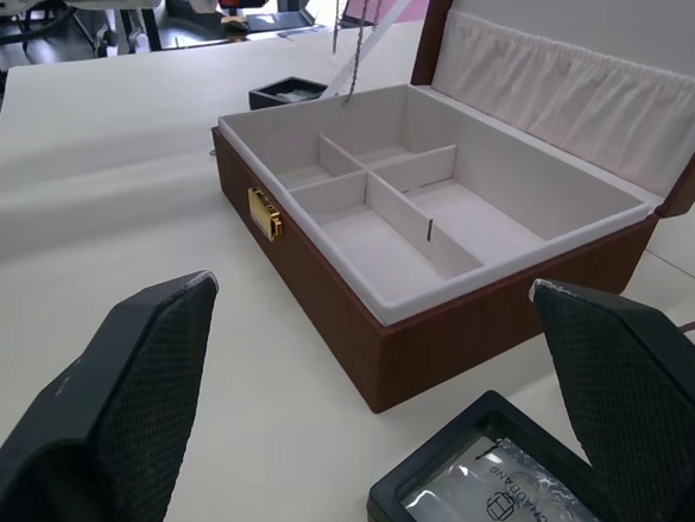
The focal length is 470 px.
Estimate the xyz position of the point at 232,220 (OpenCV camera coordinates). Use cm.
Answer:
(-8.1, -2.8, 32.2)

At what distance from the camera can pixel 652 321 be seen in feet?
0.242

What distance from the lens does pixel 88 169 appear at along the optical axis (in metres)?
0.380

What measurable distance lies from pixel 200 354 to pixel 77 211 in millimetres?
297

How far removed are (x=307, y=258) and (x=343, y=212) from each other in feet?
0.332

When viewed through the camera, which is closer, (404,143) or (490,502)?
(490,502)

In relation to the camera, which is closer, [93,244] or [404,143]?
[93,244]

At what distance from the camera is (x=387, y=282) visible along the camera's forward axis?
0.263 metres

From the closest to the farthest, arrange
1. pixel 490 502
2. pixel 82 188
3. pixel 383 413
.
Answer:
pixel 490 502 < pixel 383 413 < pixel 82 188

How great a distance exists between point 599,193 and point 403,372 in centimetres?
15.3

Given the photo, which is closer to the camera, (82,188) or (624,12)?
(624,12)

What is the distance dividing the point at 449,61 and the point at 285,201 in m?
0.214

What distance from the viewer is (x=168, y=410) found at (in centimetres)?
7.3

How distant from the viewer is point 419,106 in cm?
36.8

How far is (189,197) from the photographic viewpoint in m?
0.346

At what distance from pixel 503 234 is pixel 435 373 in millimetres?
129

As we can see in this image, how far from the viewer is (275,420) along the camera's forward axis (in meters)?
0.201

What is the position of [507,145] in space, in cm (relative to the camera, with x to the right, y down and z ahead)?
(10.4, -7.5, 30.0)

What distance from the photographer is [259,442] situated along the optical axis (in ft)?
0.629

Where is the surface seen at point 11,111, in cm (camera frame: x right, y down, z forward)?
(-35.9, -16.0, 48.1)

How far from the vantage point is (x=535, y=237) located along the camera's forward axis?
297 millimetres

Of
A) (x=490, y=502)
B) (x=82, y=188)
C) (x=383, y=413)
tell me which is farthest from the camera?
(x=82, y=188)

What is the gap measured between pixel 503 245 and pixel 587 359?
21.6 centimetres
